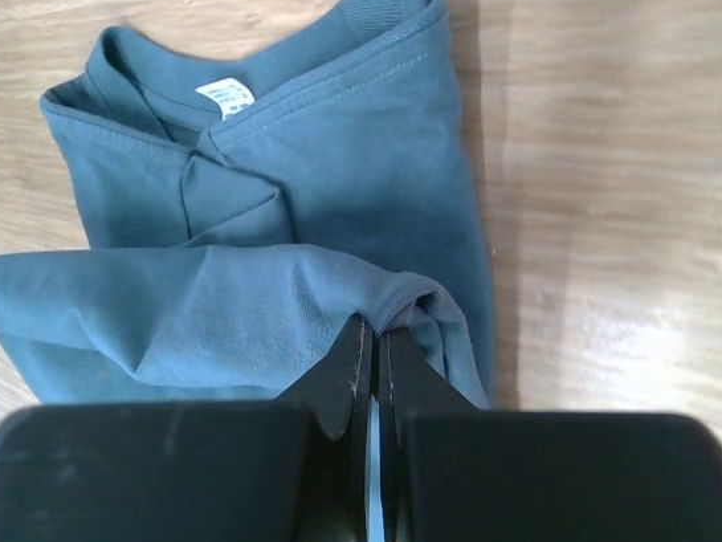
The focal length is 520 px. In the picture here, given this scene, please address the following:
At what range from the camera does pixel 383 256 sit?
0.194 meters

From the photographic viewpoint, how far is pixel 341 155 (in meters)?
0.190

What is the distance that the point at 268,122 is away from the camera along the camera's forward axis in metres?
0.199

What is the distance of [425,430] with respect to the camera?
0.035 metres

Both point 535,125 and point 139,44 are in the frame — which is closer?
point 535,125

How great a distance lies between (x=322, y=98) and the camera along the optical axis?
0.180 meters

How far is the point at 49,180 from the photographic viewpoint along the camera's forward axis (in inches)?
13.40

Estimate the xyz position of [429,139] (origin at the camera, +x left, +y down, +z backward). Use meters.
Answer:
(-0.023, -0.043, -0.169)

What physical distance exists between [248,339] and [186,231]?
0.100m

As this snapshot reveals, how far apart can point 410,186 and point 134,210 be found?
0.155m

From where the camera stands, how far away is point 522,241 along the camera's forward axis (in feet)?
0.579

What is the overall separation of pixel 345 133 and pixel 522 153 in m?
0.062

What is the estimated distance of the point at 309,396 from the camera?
85 mm

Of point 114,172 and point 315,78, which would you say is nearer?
point 315,78

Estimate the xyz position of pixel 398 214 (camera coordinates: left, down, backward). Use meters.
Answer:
(-0.013, -0.021, -0.187)

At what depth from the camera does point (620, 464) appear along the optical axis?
3.2cm

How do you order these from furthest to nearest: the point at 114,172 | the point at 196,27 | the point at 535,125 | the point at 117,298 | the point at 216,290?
1. the point at 114,172
2. the point at 196,27
3. the point at 117,298
4. the point at 216,290
5. the point at 535,125

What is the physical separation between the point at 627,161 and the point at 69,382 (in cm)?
24.1

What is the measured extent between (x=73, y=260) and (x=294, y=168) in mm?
105

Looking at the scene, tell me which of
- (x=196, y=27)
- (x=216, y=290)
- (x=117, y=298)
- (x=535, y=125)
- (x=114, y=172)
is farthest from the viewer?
(x=114, y=172)

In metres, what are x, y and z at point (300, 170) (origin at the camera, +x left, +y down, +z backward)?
(0.024, -0.039, -0.203)

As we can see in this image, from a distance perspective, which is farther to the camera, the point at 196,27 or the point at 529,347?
the point at 196,27

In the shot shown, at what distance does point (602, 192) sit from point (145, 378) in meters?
0.175
